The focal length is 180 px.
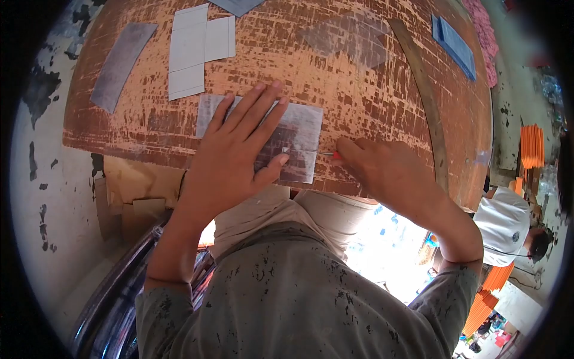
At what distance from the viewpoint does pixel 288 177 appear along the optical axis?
0.846 ft

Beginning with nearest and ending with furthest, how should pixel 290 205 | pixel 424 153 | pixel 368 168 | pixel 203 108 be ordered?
pixel 368 168 → pixel 203 108 → pixel 424 153 → pixel 290 205

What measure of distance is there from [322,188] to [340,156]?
6.4 centimetres

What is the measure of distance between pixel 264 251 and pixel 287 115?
253 millimetres

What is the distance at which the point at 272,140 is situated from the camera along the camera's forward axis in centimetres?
24.2

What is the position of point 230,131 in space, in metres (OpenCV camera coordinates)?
(-0.074, -0.056, 0.208)

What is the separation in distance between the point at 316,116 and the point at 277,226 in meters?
0.27

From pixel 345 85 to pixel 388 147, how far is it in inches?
4.56

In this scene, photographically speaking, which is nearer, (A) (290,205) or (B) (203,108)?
(B) (203,108)

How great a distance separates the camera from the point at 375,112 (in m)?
0.25

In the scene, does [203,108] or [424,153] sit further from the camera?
[424,153]

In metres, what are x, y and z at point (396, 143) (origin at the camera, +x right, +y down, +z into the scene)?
(0.126, -0.041, 0.194)

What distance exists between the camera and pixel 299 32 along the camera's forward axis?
0.21 meters

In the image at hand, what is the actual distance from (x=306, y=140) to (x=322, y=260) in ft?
0.79

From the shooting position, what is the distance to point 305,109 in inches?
9.27

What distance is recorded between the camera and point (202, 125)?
222mm

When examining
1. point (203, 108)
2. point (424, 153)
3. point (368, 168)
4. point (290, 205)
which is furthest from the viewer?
point (290, 205)

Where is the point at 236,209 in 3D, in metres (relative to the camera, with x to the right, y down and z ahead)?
(-0.133, 0.075, 0.425)

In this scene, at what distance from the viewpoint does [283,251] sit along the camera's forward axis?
0.34 meters

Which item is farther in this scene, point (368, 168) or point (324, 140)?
point (324, 140)

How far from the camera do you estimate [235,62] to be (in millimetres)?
209

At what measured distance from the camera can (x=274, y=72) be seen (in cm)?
22.0

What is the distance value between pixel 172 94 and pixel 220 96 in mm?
76
